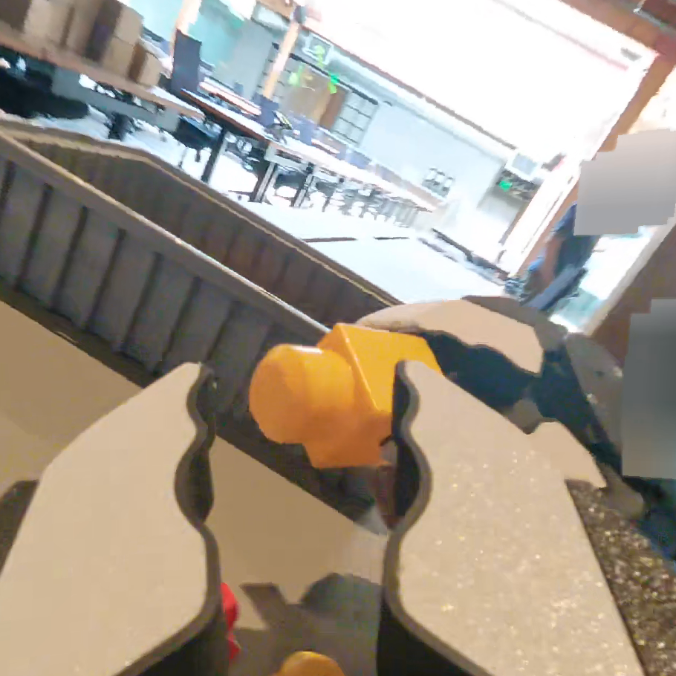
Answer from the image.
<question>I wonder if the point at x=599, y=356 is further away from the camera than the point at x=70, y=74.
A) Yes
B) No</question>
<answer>B</answer>
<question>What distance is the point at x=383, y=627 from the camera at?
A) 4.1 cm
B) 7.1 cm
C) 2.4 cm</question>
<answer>B</answer>
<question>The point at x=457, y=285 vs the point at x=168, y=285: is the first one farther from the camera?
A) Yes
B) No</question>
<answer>A</answer>
